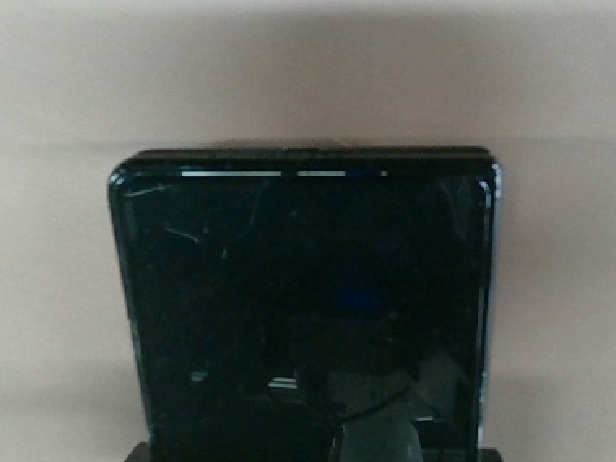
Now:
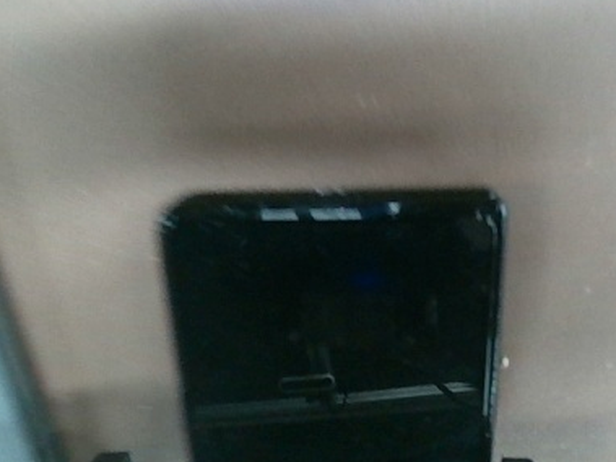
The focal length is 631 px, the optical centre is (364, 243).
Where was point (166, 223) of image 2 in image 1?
moved
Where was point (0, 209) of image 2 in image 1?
out of view
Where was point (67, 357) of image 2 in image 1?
out of view
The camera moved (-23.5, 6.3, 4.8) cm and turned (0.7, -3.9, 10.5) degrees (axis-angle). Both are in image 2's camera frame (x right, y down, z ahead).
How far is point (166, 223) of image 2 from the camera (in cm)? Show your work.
In image 1: it moved, so can't triangulate
Estimated depth ≈ 12.4 cm
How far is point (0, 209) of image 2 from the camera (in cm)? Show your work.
In image 1: out of view, so can't triangulate
Estimated depth ≈ 13.9 cm
